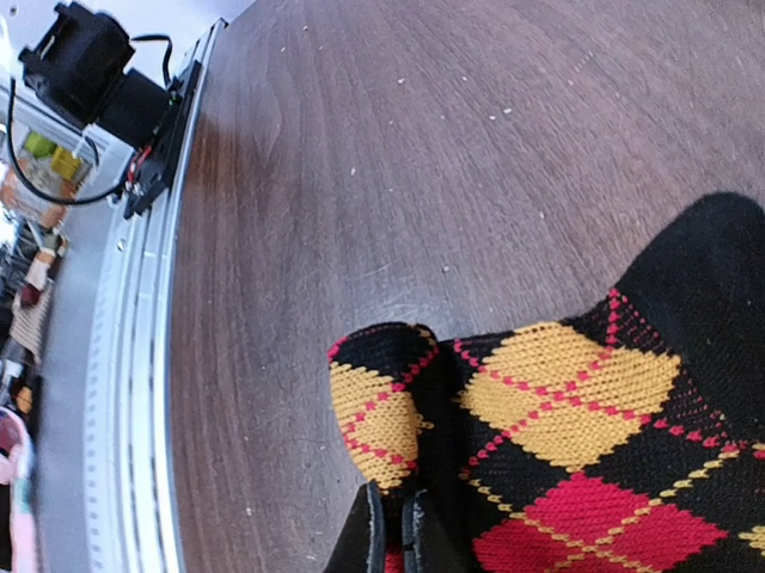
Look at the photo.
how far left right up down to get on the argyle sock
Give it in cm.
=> right 4.2, up 2.5
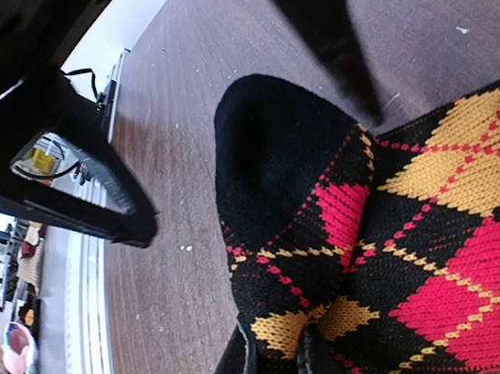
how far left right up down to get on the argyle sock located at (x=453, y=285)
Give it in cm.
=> right 4.4, up 3.0
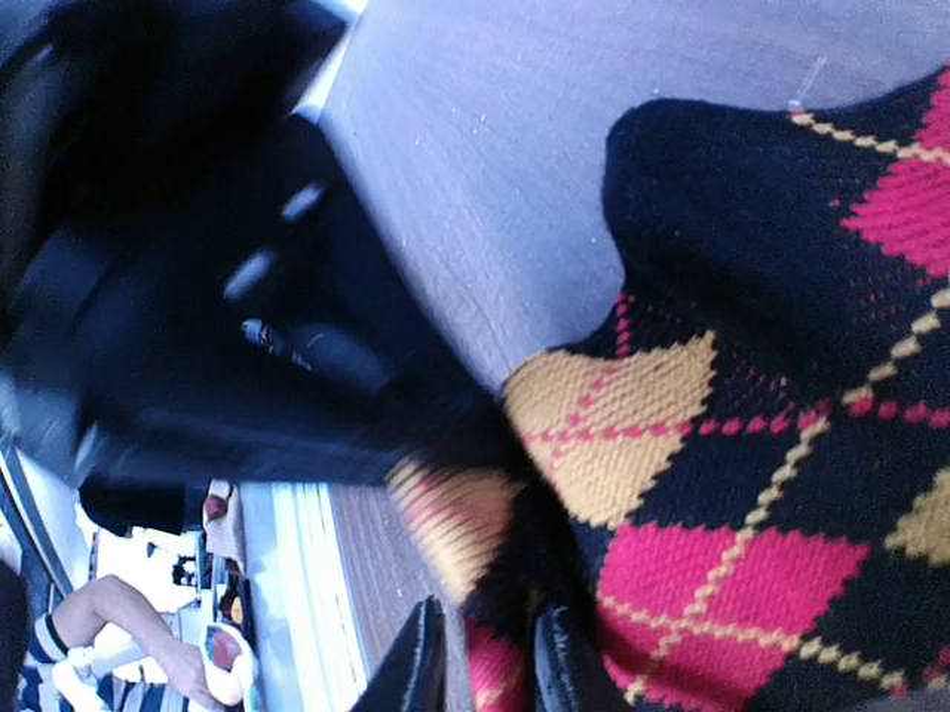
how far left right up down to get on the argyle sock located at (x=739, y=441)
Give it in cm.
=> right 3.5, up 5.0
